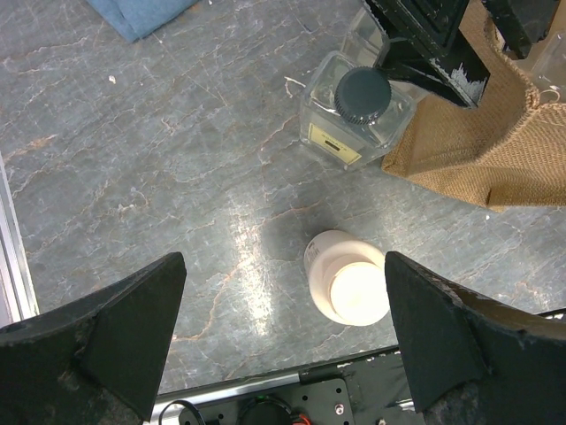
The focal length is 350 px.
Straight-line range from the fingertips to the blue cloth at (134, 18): 36.2 cm.
